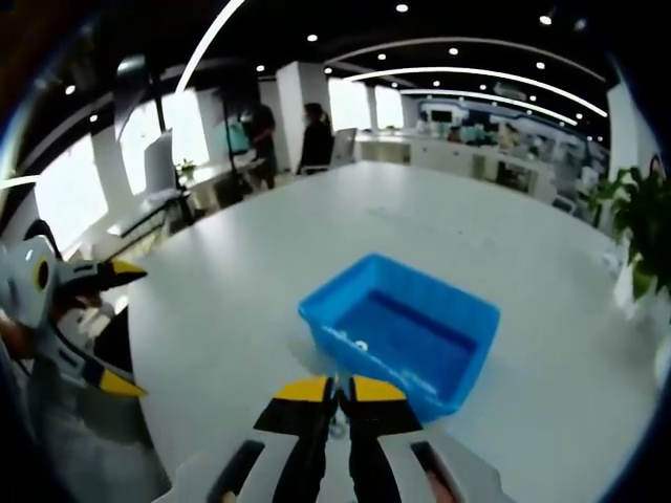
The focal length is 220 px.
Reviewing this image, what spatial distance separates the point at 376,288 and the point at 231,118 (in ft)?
5.748

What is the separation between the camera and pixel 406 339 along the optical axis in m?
0.227

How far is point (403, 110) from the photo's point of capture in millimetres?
4361

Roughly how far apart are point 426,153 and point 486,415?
2.664 meters

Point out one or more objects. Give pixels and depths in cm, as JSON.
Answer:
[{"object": "container", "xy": [404, 330], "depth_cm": 23.6}]

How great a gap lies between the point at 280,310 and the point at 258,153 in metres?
2.166

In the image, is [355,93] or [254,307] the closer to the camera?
[254,307]

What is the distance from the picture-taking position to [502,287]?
0.887 ft

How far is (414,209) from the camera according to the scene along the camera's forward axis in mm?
519

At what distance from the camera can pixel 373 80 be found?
379.1 centimetres

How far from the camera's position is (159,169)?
1.895 ft

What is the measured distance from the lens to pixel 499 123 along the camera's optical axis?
9.140 ft

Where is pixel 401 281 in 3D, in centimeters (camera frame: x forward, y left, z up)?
(25.7, -7.5, -1.6)

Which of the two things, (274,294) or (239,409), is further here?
(274,294)

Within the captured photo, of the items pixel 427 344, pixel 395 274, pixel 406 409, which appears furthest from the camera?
pixel 395 274

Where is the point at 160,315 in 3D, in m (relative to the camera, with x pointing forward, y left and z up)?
(0.285, 0.304, -0.082)

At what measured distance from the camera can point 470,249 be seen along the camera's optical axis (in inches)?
14.01

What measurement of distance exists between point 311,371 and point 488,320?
187 millimetres
